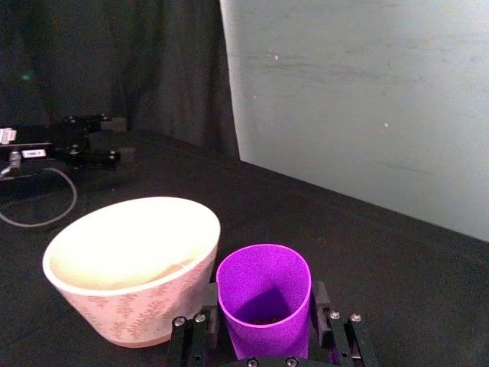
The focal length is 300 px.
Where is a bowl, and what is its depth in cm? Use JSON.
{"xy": [131, 313], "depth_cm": 19.4}
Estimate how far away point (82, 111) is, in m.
0.789
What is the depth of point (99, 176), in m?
0.562
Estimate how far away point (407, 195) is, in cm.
68.6
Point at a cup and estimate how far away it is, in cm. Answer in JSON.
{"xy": [263, 293], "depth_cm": 17.9}
